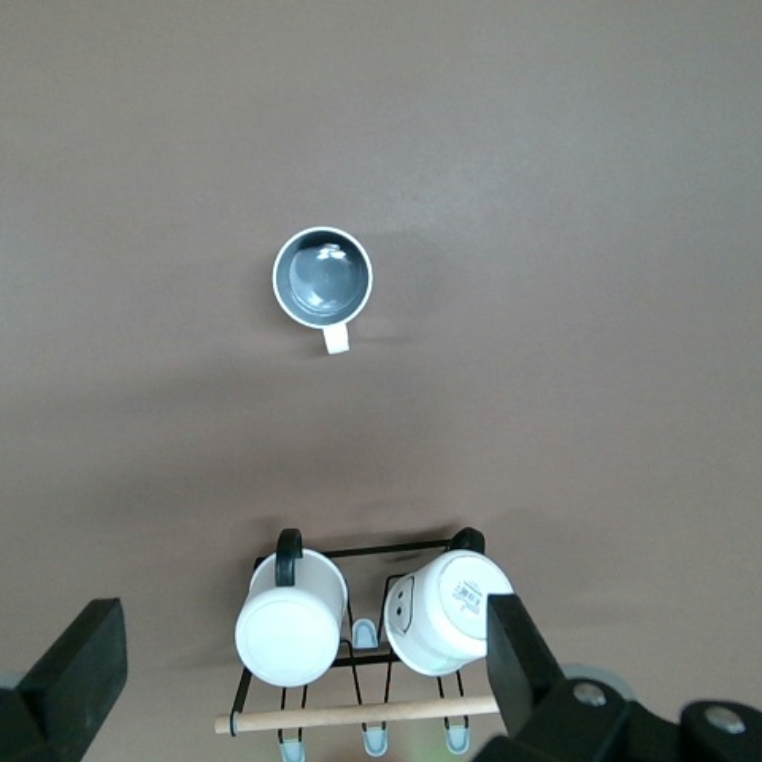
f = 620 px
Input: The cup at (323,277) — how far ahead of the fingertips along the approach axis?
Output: Around 429 mm
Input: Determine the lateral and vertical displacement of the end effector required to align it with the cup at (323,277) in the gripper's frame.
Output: 8 mm to the left, 111 mm up
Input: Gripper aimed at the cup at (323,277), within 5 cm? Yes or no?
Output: No
